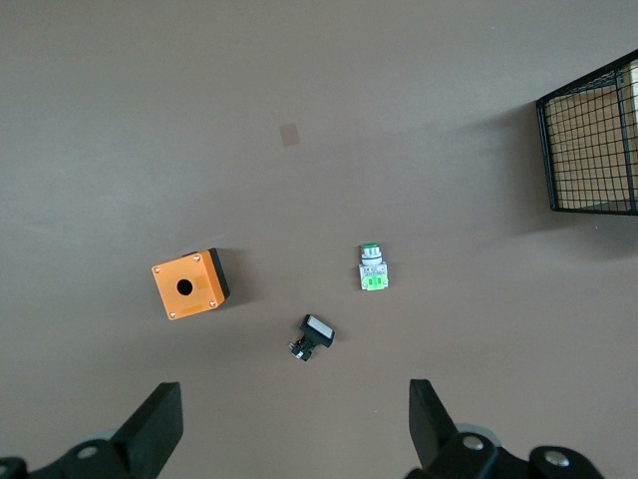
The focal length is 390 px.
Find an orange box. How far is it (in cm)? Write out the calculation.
Pixel: (191, 281)
Edge pixels: (160, 294), (223, 274)
Span in pixels = √((223 − 160)² + (294 − 274)²) = 66 px
Real span ≈ 8.7 cm
Distance from the camera = focal length × real span ÷ span in pixels = 390 × 8.7 ÷ 66 = 51.4 cm
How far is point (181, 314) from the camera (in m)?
0.514
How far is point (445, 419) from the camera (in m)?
0.119
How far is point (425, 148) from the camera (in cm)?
53.9
